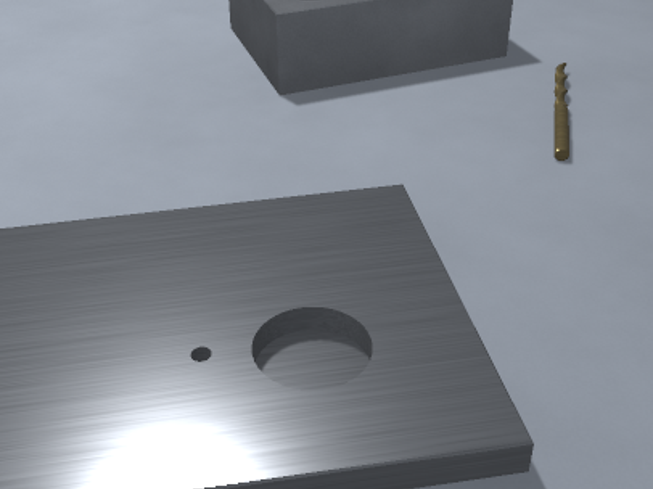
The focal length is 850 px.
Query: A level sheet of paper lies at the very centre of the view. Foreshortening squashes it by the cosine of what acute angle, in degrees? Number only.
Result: 54
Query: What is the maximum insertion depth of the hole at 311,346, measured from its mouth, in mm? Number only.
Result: 8
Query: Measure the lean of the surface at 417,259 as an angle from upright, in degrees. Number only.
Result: 90
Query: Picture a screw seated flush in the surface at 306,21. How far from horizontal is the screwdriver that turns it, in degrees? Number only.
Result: 0
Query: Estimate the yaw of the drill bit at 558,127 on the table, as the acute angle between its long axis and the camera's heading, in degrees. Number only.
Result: 13
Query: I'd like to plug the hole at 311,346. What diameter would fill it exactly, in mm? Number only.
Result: 30
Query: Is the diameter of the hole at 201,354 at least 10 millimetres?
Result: Nope.
